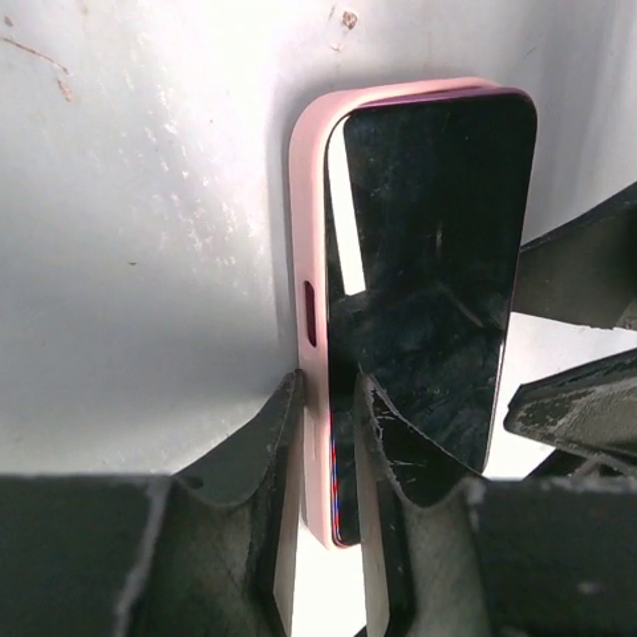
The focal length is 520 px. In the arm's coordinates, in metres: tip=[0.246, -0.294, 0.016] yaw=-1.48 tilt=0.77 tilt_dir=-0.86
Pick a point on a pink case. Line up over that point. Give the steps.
Pink case: pixel (313, 126)
Going straight down, the gripper lands at: (328, 383)
Gap right in the picture ≈ -0.003 m
Gap up in the picture ≈ 0.070 m
Picture right, in the arm's axes = (cos(yaw), sin(yaw)) = (cos(-1.48), sin(-1.48)) = (0.091, -0.996)
Picture up, in the arm's axes = (-sin(yaw), cos(yaw)) = (0.996, 0.091)
Move = gap right × picture right + gap up × picture up = -0.003 × (0.091, -0.996) + 0.070 × (0.996, 0.091) = (0.069, 0.009) m
Goal = tip + move = (0.246, -0.294) + (0.069, 0.009) = (0.315, -0.285) m
Length of the move = √(0.069² + 0.009²) = 0.070 m
Already lined up (within 0.02 m)? 0.070 ≥ 0.02, so no
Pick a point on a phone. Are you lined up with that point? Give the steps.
Phone: pixel (412, 173)
Going straight down, the gripper lands at: (328, 383)
Gap right in the picture ≈ 0.024 m
Gap up in the picture ≈ 0.057 m
Picture right, in the arm's axes = (cos(yaw), sin(yaw)) = (cos(-1.48), sin(-1.48)) = (0.091, -0.996)
Picture up, in the arm's axes = (-sin(yaw), cos(yaw)) = (0.996, 0.091)
Move = gap right × picture right + gap up × picture up = 0.024 × (0.091, -0.996) + 0.057 × (0.996, 0.091) = (0.059, -0.019) m
Goal = tip + move = (0.246, -0.294) + (0.059, -0.019) = (0.305, -0.313) m
Length of the move = √(0.059² + (-0.019)²) = 0.062 m
Lined up (within 0.02 m)? 0.062 ≥ 0.02, so no
